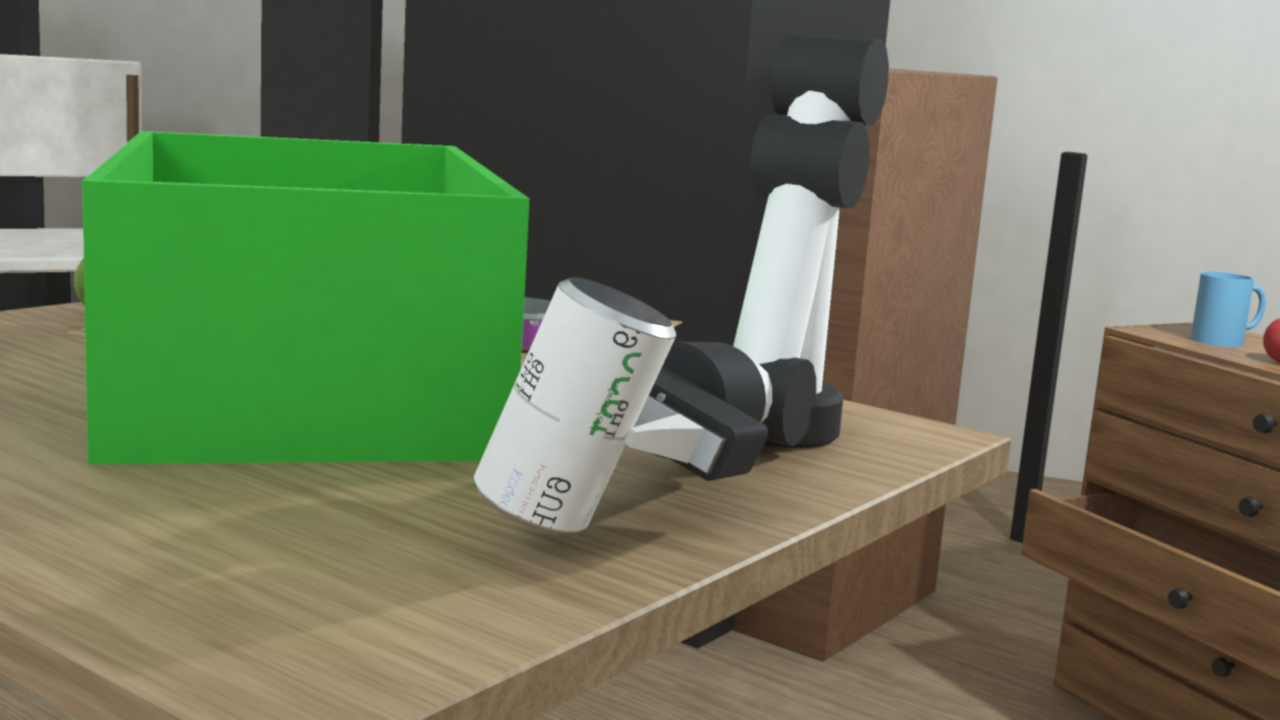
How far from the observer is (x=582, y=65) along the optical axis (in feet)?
7.501

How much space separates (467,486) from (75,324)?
1.759 ft

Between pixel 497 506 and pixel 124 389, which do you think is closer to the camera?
pixel 497 506

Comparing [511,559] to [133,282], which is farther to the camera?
[133,282]

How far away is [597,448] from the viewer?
710 millimetres

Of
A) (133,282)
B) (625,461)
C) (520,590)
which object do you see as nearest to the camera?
(520,590)

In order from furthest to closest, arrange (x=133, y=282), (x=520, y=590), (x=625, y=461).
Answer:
(x=625, y=461) > (x=133, y=282) > (x=520, y=590)

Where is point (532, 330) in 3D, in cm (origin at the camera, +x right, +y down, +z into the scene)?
(-9.3, -2.5, 120.8)

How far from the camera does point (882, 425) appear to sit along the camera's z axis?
1.059 meters

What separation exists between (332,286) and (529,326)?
36.7 centimetres

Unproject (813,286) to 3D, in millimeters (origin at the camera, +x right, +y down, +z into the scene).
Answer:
(119, -51, 961)

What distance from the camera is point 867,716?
2.117m

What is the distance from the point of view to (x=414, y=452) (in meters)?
0.888

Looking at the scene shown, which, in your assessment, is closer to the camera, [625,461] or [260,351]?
[260,351]

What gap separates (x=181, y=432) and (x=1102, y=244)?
282.5 cm

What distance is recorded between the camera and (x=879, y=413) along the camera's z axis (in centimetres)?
109.5

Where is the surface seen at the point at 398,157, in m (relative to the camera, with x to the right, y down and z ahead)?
(-0.209, -0.175, 1.207)

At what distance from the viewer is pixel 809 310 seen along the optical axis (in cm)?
96.5

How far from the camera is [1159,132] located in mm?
3217

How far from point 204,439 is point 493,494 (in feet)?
0.772

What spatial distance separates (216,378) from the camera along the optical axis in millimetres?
847

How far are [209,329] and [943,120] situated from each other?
1665mm

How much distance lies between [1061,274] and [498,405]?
2.143 m
